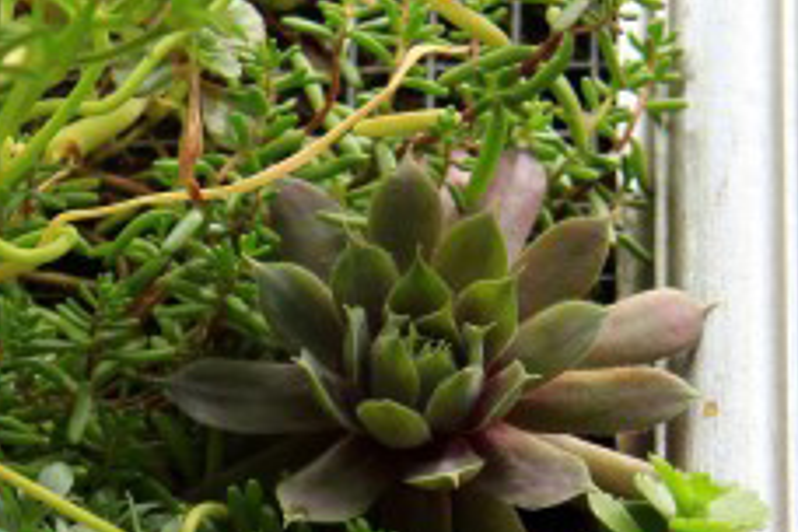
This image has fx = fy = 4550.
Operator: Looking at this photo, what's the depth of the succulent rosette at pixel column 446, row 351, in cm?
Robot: Around 70.0 centimeters.
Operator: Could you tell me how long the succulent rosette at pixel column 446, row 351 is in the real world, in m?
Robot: Around 0.081 meters.
